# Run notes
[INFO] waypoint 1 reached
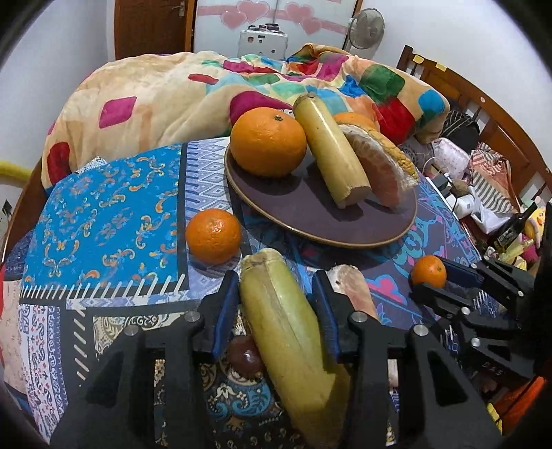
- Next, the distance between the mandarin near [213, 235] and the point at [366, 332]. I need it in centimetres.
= 9.8
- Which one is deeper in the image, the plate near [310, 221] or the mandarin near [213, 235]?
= plate
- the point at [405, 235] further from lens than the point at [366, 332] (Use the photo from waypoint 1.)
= Yes
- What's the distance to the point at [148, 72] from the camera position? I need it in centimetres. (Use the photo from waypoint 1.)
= 43.1
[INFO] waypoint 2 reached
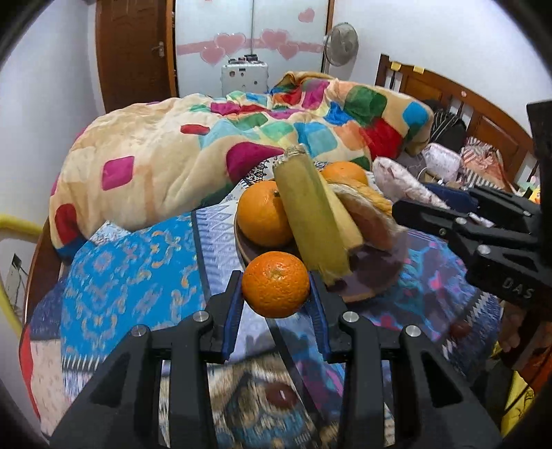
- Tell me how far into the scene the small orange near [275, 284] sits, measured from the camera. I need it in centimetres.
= 9.9
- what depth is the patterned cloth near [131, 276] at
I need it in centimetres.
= 18.7
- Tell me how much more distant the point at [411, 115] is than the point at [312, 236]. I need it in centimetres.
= 33.2
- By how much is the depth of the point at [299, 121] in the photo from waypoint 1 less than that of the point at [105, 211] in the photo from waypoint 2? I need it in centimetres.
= 18.1
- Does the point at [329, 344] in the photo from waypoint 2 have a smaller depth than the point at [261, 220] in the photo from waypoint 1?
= Yes
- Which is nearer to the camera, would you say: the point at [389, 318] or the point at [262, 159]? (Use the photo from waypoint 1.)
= point at [389, 318]
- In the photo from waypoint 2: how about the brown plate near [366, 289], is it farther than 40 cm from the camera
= No
